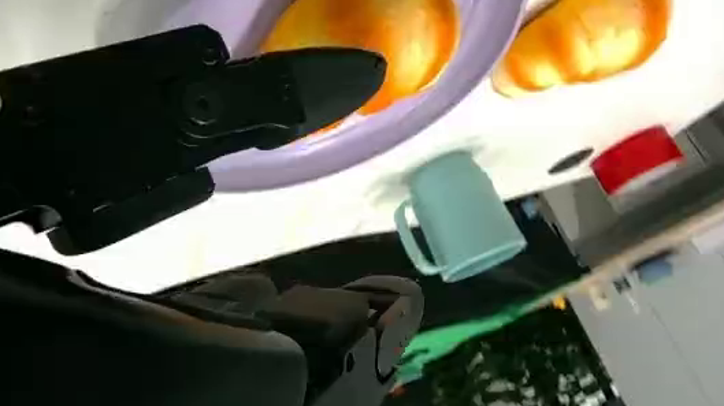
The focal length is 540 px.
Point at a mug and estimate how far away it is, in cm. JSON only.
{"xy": [468, 226], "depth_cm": 44.0}
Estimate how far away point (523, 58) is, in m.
0.31
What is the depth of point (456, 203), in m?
0.45
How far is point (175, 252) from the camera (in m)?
0.45
